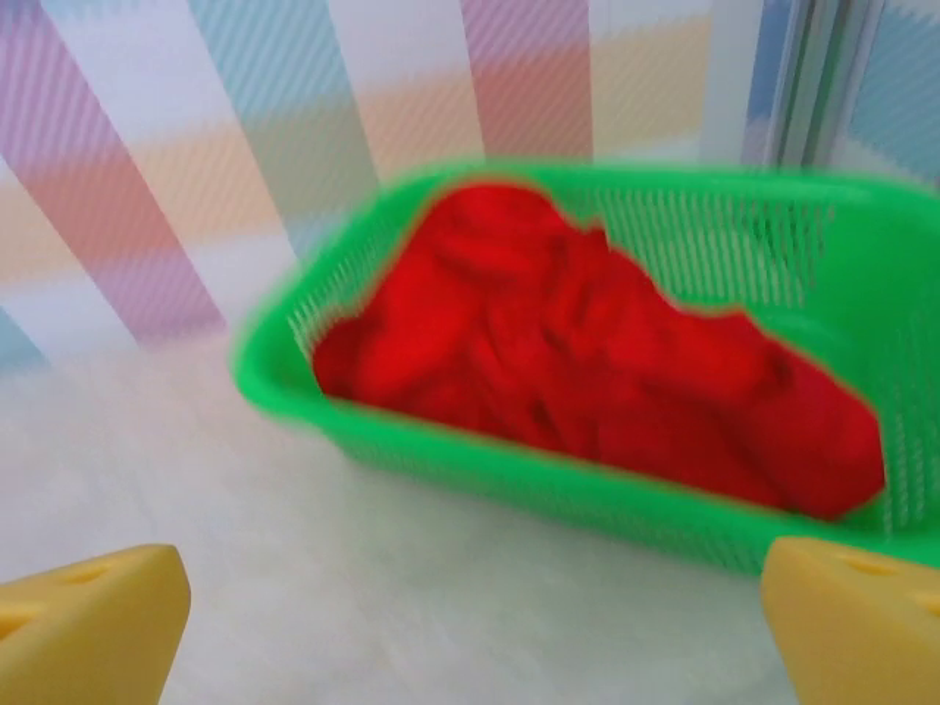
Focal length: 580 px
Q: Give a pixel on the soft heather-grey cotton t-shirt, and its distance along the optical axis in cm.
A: no soft heather-grey cotton t-shirt in view
